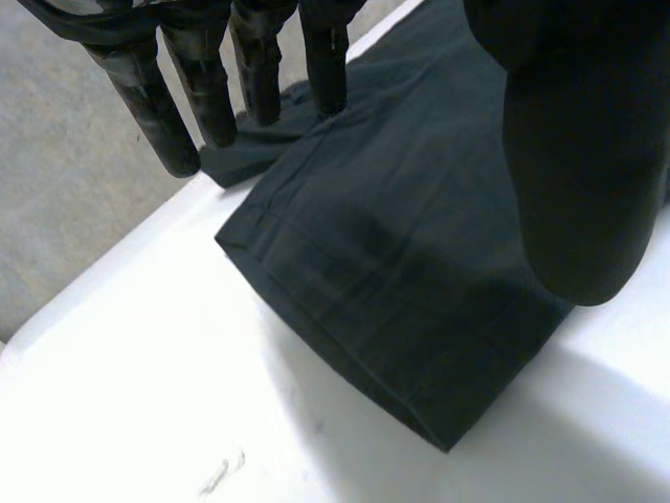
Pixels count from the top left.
> Determine the distance from the spot at pixel (x=424, y=361) to the spot at pixel (x=124, y=303).
(A) 139 in
(B) 14 in
(C) 30 in
(D) 64 in
B
> Tell me how far into the scene the spot at pixel (x=4, y=183) sits, measured from the camera.
(A) 22 in
(B) 14 in
(C) 57 in
(D) 36 in
A
> What is the distance between the spot at pixel (x=46, y=369) and the spot at pixel (x=229, y=466), measured point to point?
(A) 19 in
(B) 13 in
B
> How distant is the spot at pixel (x=4, y=183) from the spot at pixel (x=360, y=398)?
(A) 12 in
(B) 25 in
(C) 53 in
B
> Is it the spot at pixel (x=124, y=303) or the spot at pixel (x=229, y=466) that's farther from the camera?
(A) the spot at pixel (x=229, y=466)
(B) the spot at pixel (x=124, y=303)
B
> Along the viewing direction, how far away is the spot at pixel (x=46, y=369)?
(A) 16 in
(B) 34 in
A
